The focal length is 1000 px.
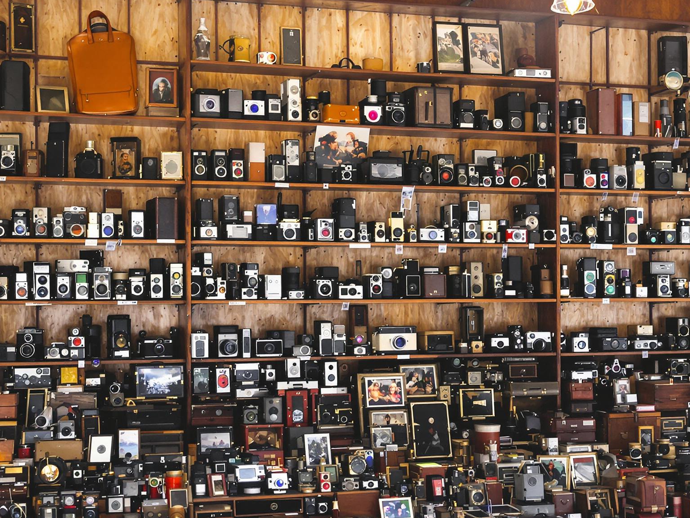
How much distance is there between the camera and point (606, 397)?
695 centimetres

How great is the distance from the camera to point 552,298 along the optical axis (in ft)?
22.7

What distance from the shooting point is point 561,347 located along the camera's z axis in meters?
7.04

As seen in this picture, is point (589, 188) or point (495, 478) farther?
point (589, 188)

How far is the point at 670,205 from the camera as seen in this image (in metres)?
7.58

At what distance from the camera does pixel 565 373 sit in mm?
7004

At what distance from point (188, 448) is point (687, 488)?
309cm

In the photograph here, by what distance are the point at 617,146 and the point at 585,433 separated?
2240mm

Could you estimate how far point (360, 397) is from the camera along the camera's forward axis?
6.56 meters

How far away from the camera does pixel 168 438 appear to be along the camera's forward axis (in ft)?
19.9

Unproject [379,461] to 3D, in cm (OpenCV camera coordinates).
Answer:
(21, 124, 609)

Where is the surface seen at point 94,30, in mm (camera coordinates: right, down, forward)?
(-1547, -1412, 6286)

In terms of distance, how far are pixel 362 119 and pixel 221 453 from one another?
2382mm

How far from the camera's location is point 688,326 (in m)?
7.20

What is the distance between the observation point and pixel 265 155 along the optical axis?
22.0ft

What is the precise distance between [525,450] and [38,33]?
4.17m

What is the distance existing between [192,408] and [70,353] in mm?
822

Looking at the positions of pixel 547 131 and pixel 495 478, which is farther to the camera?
pixel 547 131

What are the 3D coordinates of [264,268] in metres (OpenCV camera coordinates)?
(-0.55, 0.07, 6.87)

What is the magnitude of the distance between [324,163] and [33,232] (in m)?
1.89
